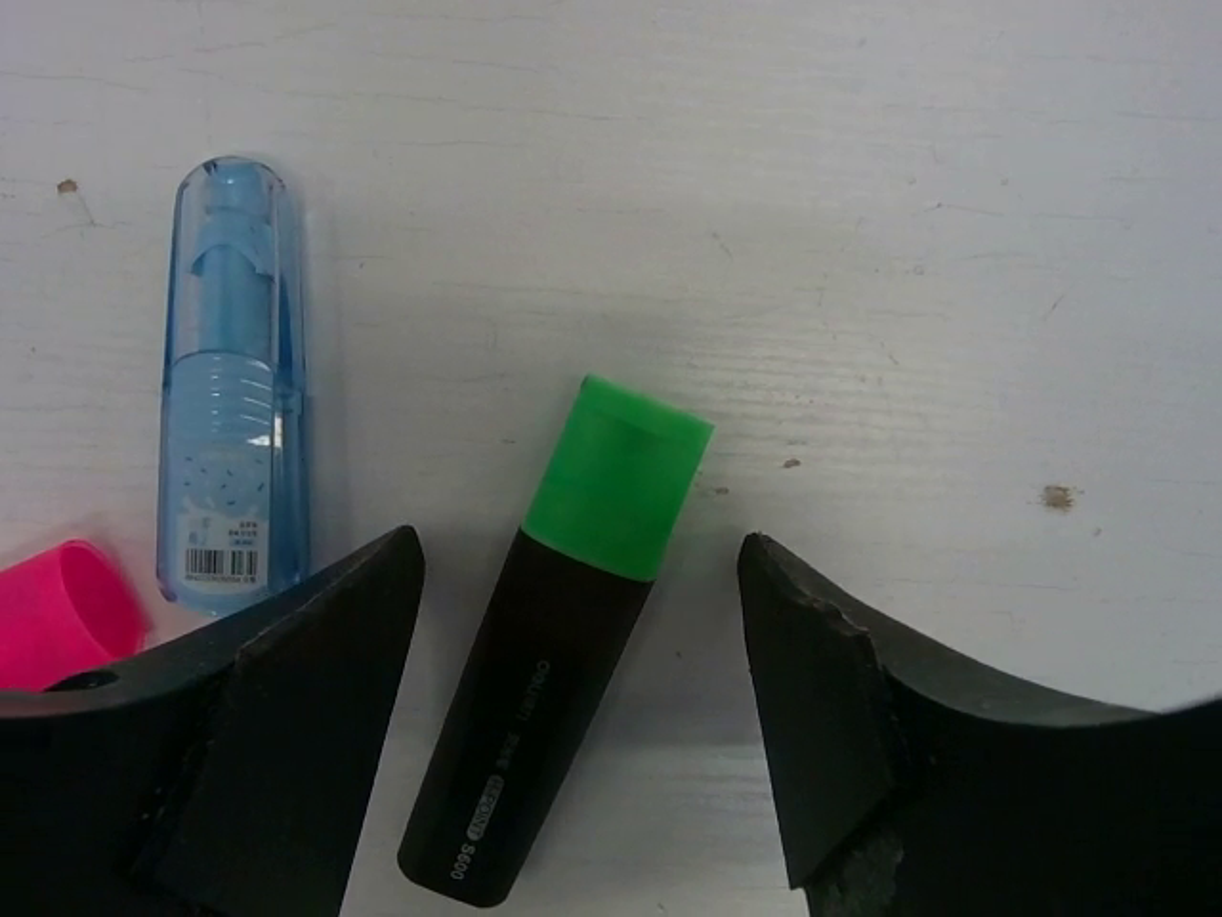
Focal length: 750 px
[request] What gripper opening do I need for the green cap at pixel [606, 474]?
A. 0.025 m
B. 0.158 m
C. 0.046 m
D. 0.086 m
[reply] A. 0.025 m
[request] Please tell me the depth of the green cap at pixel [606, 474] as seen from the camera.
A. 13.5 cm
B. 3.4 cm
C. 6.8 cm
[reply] A. 13.5 cm
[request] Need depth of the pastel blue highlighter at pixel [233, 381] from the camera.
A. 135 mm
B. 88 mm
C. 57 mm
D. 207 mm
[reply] A. 135 mm
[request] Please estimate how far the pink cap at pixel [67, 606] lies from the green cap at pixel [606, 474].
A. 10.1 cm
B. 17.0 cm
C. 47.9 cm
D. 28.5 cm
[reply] A. 10.1 cm
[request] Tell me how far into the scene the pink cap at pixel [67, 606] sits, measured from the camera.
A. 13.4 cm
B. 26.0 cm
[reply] A. 13.4 cm
